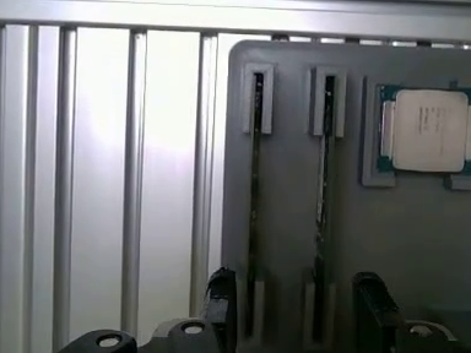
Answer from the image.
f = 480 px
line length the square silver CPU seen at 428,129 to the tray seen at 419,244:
6 centimeters.
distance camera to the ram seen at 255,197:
26 centimeters.
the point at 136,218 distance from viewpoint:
28 centimeters.
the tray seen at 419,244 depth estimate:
26 centimeters.
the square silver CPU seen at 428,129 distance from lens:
24 centimeters.
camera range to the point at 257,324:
25 centimeters.
